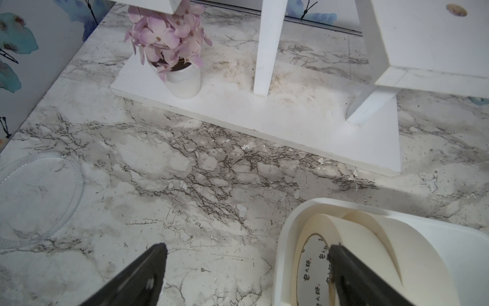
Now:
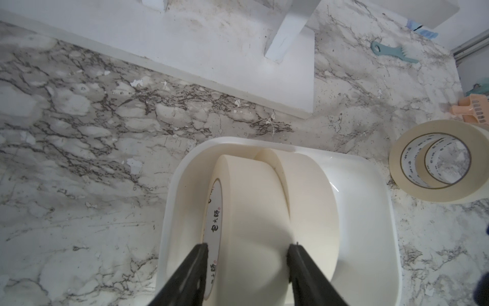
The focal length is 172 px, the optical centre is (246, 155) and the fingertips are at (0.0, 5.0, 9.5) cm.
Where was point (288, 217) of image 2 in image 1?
[401, 284]
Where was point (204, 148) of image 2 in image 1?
[307, 206]
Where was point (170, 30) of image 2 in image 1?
[270, 108]
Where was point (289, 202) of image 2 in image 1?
[400, 271]
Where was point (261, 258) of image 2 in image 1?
out of view
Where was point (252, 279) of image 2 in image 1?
out of view
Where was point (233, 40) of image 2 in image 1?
[317, 110]
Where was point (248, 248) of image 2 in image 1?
out of view
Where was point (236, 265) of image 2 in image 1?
out of view
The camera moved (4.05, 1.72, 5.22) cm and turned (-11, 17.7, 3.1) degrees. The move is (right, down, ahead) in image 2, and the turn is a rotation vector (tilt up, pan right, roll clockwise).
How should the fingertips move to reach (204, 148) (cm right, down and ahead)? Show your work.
Match in image 1: (307, 206)
Lens distortion: small
With the camera's turn undone = (307, 206) rotated by (11, -17.7, -3.1) degrees = (252, 168)
Parallax in x = 252 − 204 = 48 px
Pixels from centre = 252 − 246 = 6 px
Depth = (focal length × move right − pixels from centre × move ahead) / parallax = (172 × 4.05 − 6 × 5.22) / 48 = (696.6 − 31.32) / 48 = 665.28 / 48 = 13.9 cm
Right of the camera = (x − centre x) × depth / focal length = (204 − 246) × 13.9 / 172 = -3.4 cm
Down from the camera = (y − centre y) × depth / focal length = (148 − 155) × 13.9 / 172 = -0.6 cm
Offset = (right, down, depth) − fingertips = (-3.4, -0.6, 13.9) − (0.0, 5.0, 9.5) = (-3.4, -5.6, 4.4) cm
Would closing now pinch that exact spot? no
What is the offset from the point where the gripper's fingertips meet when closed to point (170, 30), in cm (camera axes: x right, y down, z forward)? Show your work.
Match in image 1: (270, 108)
Lens distortion: small
With the camera's turn undone = (270, 108) rotated by (11, -17.7, -3.1) degrees = (212, 69)
Parallax in x = 212 − 170 = 42 px
Pixels from centre = 212 − 246 = -34 px
Depth = (focal length × move right − pixels from centre × move ahead) / parallax = (172 × 4.05 − (-34) × 5.22) / 42 = (696.6 − (-177.48)) / 42 = 874.08 / 42 = 20.8 cm
Right of the camera ≈ -9.3 cm
Down from the camera ≈ -14.2 cm
Offset = (right, down, depth) − fingertips = (-9.3, -14.2, 20.8) − (0.0, 5.0, 9.5) = (-9.3, -19.2, 11.3) cm
Would closing now pinch that exact spot? no
